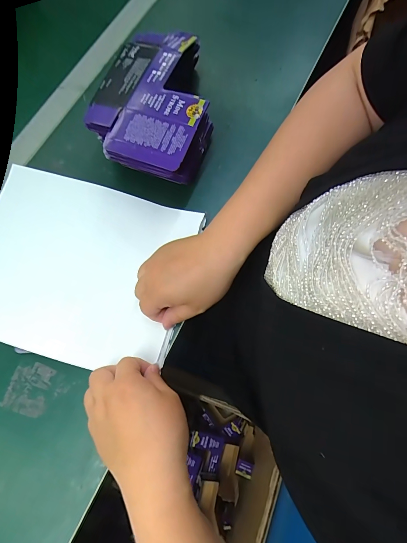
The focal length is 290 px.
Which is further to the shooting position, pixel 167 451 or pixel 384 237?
pixel 167 451

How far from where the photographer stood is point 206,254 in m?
0.28

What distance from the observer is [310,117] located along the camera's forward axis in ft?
0.87

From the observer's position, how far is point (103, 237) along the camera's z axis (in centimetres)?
45.2

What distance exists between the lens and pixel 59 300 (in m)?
0.48

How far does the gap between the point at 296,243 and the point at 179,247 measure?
130 millimetres

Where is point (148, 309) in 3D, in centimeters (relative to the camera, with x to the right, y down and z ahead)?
(-6.0, 4.1, 31.4)

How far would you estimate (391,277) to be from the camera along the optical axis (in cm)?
18.6

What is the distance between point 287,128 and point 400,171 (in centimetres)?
12.6

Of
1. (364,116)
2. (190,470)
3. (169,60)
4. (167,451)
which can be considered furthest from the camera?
(190,470)

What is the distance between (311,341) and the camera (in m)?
0.19

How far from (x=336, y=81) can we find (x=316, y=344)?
23.4 centimetres

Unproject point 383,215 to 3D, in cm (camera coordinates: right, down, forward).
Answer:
(11.9, -3.7, 19.2)

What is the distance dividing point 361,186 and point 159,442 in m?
0.24

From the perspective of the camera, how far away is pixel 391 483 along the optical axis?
0.14 m

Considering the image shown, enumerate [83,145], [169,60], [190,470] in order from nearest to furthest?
[169,60] < [83,145] < [190,470]

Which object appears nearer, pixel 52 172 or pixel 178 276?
pixel 178 276

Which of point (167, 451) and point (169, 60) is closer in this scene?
point (167, 451)

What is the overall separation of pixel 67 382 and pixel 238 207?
267 mm

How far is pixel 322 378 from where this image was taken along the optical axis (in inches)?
7.20

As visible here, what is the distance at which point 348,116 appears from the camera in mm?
260

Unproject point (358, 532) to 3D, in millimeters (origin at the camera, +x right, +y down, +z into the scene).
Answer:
(78, 131, 146)

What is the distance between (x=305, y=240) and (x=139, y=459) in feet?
0.71
